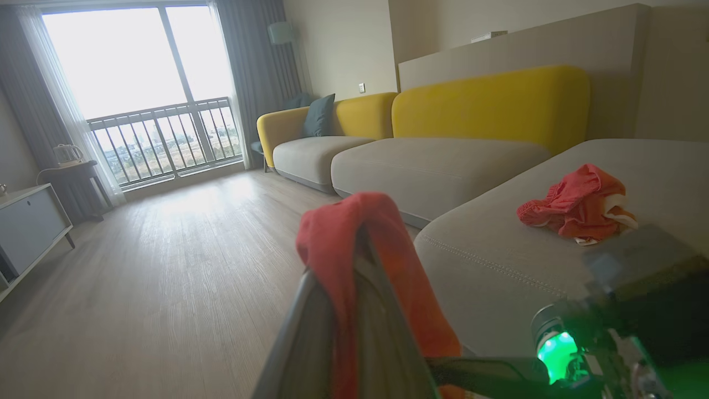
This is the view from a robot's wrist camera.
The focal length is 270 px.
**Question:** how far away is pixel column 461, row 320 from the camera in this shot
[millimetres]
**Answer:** ~583 mm

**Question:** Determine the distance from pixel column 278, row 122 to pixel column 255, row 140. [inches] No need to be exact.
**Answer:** ~32 in

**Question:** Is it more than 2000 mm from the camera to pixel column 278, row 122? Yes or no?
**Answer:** yes

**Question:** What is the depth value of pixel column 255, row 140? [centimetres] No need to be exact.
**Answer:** ~339 cm

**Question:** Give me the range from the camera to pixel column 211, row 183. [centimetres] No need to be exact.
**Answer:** ~308 cm

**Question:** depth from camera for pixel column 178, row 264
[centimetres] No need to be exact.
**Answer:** ~141 cm

